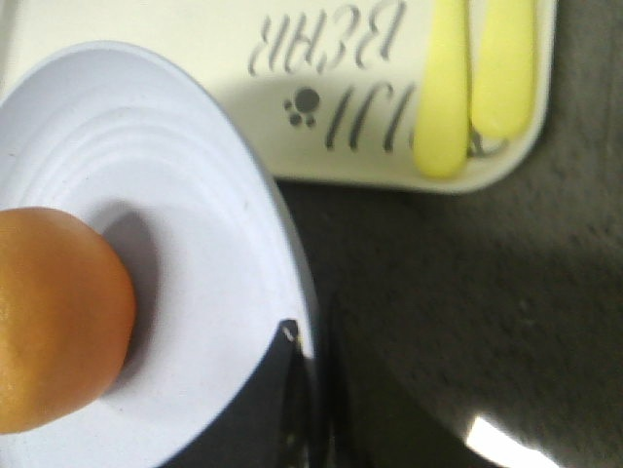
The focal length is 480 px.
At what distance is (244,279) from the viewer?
0.475 ft

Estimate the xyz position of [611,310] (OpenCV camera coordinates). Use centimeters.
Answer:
(10.4, 3.0, 16.5)

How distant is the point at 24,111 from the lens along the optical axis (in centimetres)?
18.8

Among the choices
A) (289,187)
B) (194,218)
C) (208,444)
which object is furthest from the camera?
(289,187)

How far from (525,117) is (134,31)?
0.241 m

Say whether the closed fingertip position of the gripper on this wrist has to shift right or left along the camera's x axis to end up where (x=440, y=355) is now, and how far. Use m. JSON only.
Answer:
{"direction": "right", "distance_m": 0.048}

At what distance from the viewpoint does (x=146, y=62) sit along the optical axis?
15.3 cm

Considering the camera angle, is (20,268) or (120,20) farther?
(120,20)

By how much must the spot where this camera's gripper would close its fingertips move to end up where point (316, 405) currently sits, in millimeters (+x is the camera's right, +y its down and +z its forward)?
(-1, 3, -24)

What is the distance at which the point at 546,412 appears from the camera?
167 millimetres

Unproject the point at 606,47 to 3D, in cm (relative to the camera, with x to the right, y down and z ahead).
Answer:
(11.2, -6.6, 18.1)

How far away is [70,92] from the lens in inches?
6.96

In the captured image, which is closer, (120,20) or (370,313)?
(370,313)

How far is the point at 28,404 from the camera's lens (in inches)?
5.38

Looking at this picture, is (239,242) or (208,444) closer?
(208,444)

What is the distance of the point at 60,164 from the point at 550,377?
20.2cm

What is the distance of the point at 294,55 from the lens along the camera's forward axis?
243mm

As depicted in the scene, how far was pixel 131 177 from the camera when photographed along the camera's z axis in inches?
7.02

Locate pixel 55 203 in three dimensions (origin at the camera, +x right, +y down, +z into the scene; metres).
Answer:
(-0.105, -0.008, 0.201)

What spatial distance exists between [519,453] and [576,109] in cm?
12.7

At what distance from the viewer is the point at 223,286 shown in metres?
0.150

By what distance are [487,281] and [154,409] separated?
0.422 ft

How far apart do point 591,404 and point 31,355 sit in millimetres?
177

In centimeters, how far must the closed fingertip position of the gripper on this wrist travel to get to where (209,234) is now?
5.9

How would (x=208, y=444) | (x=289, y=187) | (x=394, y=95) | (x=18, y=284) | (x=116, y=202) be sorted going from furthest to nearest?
(x=289, y=187), (x=394, y=95), (x=116, y=202), (x=18, y=284), (x=208, y=444)

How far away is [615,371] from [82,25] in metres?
0.357

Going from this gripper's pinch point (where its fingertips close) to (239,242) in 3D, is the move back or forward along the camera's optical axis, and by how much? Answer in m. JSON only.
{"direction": "forward", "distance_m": 0.031}
